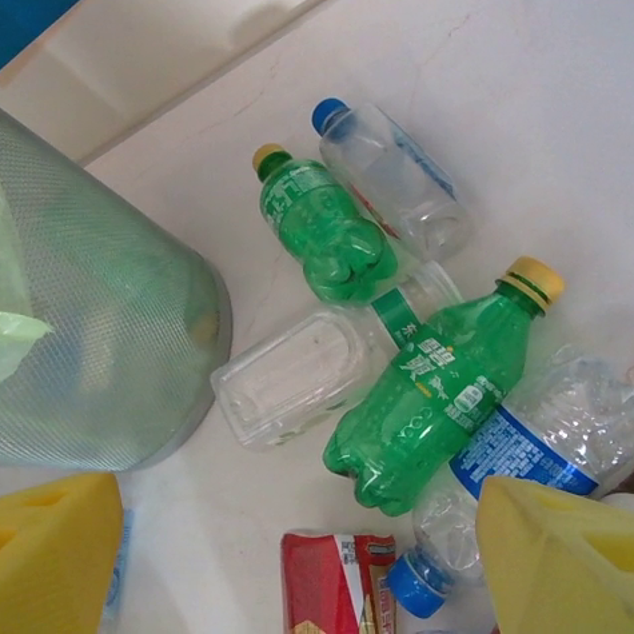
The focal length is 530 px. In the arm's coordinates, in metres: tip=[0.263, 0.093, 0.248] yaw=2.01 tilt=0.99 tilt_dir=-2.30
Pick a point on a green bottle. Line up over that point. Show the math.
Green bottle: pixel (435, 386)
Going straight down, the gripper lands at: (528, 528)
Gap right in the picture ≈ -0.024 m
Gap up in the picture ≈ 0.067 m
Picture right, in the arm's axes = (cos(yaw), sin(yaw)) = (cos(2.01), sin(2.01)) = (-0.425, 0.905)
Picture up, in the arm's axes = (-sin(yaw), cos(yaw)) = (-0.905, -0.425)
Move = gap right * picture right + gap up * picture up = -0.024 * (-0.425, 0.905) + 0.067 * (-0.905, -0.425) = (-0.050, -0.050) m
Target = tip + move = (0.263, 0.093) + (-0.050, -0.050) = (0.213, 0.043) m
Distance to move = sqrt((-0.050)^2 + (-0.050)^2) = 0.071 m
Lined up before moving (within 0.02 m)? 0.071 >= 0.02, so no
